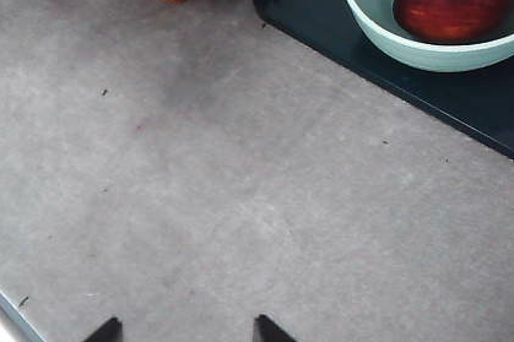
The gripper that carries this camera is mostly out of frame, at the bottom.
camera to the black tray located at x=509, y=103 distance pls
[mm] Roughly is fine. Answer: about 305 millimetres
right of the claw: the black tray? (yes/no) Answer: yes
Need the vertical delta between the gripper's pointing axis and the black tray in tool coordinates. [mm] Roughly is fine. Answer: up by 13 millimetres
